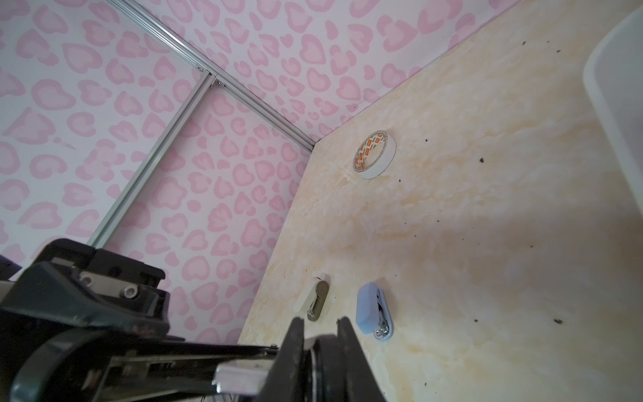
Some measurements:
Moving straight at a fixed speed, which of the light blue stapler at pixel 373,313 or the beige-and-olive stapler at pixel 315,300 would take the camera more seconds to touch?
the beige-and-olive stapler
If a second camera were placed far out along the first camera's view direction, facing back at it, which object would it see as closer, the light blue stapler at pixel 373,313 or the beige-and-olive stapler at pixel 315,300?
the beige-and-olive stapler
